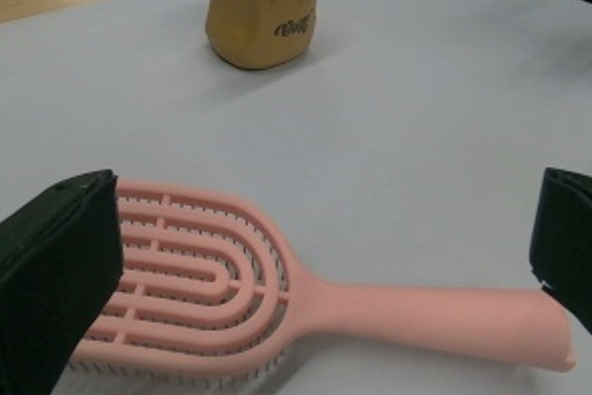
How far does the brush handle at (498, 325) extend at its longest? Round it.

10 centimeters

